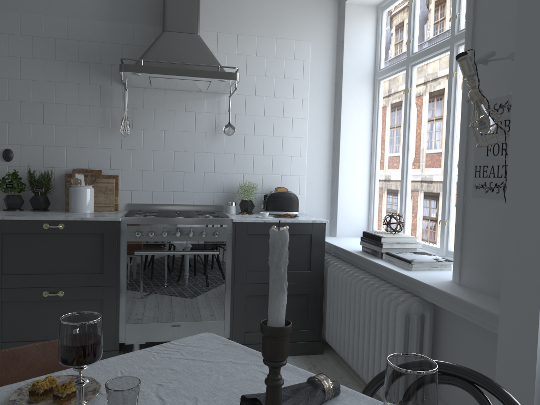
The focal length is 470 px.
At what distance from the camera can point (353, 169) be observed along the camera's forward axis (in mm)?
4128

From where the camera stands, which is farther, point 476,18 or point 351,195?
point 351,195

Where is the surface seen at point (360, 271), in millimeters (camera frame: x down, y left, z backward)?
(468, -615, -3178)

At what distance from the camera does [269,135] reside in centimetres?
404

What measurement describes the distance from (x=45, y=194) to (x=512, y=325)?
3236mm

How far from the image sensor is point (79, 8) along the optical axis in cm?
365

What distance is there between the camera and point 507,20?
2.07m

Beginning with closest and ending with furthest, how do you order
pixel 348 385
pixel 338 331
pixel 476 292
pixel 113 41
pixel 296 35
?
pixel 476 292, pixel 348 385, pixel 338 331, pixel 113 41, pixel 296 35

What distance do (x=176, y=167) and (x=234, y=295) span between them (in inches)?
46.9

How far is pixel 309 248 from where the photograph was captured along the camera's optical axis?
353 cm

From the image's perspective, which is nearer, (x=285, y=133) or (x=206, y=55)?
(x=206, y=55)

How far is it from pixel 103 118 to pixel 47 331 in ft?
5.42

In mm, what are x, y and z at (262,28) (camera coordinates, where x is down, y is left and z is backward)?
(-1474, 65, -3968)

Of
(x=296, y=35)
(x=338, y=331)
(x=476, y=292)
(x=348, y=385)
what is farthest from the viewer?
(x=296, y=35)

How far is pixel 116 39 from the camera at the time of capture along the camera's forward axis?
3.72 meters

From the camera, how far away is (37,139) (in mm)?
3642

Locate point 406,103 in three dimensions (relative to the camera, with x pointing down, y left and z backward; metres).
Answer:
(-0.76, -1.04, -3.57)

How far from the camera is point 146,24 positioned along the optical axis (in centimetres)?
377

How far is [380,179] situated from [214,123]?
1.50 metres

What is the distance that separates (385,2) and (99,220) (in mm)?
2901

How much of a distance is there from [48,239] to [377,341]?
2.22 m

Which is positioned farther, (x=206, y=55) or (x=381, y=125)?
(x=381, y=125)

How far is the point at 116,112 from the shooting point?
376 centimetres
